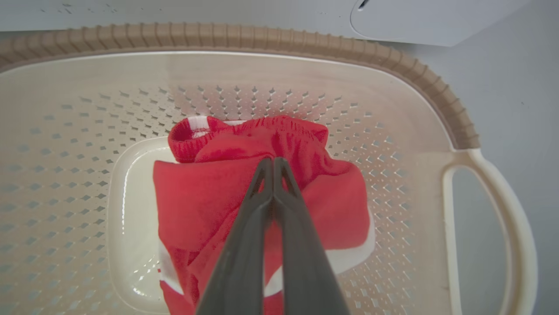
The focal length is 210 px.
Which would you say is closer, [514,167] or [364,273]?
[364,273]

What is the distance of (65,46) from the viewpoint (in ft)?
0.348

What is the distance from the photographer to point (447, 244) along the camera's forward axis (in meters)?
0.136

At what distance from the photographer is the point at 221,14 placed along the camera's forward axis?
20.8 centimetres

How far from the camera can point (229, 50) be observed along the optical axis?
11.9 centimetres

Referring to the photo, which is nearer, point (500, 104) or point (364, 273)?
point (364, 273)

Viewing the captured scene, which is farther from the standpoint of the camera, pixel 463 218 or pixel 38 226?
pixel 463 218

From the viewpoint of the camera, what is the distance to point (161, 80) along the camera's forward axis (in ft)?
0.462

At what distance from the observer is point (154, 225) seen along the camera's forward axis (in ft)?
0.788

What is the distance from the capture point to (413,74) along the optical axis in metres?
0.123

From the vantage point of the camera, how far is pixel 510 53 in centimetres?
31.3

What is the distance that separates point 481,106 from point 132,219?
481 millimetres

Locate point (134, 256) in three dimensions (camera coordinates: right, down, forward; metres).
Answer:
(-0.158, 0.115, 0.235)

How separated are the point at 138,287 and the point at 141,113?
188 mm

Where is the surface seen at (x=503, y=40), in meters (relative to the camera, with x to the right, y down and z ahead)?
(0.350, -0.174, 0.314)

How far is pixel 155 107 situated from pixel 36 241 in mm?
128

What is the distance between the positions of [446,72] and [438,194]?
247 millimetres

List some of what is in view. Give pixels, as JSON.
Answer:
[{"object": "clothes", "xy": [209, 197]}]
